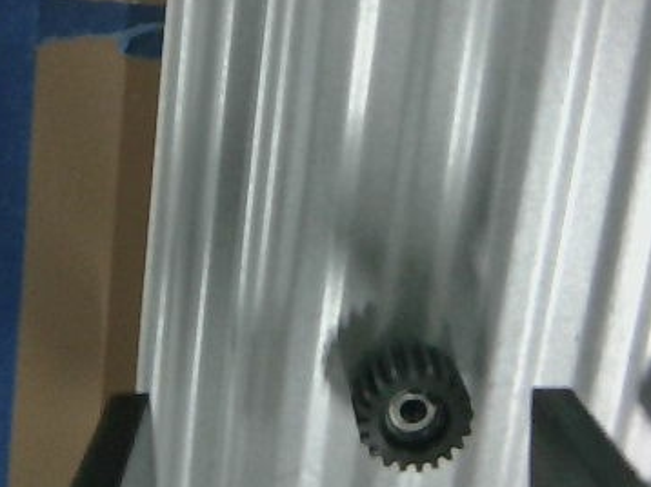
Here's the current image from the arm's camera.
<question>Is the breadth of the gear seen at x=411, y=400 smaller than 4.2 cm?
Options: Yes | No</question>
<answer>Yes</answer>
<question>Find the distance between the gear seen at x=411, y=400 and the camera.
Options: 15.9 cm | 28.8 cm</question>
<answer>15.9 cm</answer>
